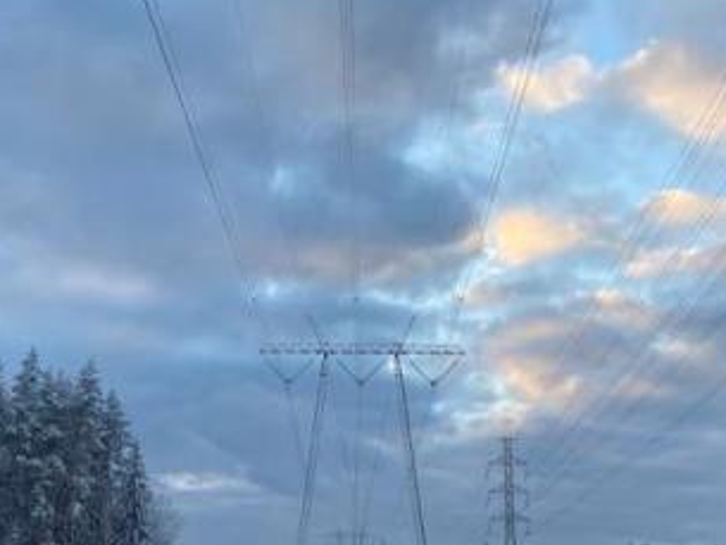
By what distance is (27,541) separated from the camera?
7068 centimetres

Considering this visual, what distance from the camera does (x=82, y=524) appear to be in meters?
73.1

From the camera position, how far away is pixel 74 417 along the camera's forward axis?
7267 centimetres

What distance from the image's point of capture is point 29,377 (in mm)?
72631

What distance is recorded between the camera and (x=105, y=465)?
77.7 meters

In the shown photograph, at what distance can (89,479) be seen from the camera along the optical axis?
7248 cm

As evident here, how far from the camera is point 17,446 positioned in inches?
2715

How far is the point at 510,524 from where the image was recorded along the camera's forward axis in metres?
56.1
